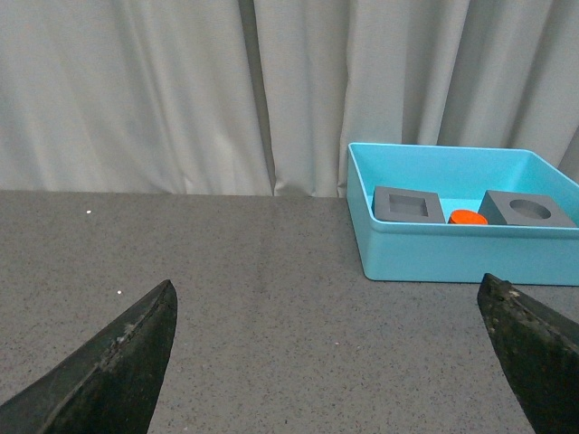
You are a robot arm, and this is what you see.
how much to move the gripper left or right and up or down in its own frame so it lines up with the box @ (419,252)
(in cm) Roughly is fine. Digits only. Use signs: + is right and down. 15, 19
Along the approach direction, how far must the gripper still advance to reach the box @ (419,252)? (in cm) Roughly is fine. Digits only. 29
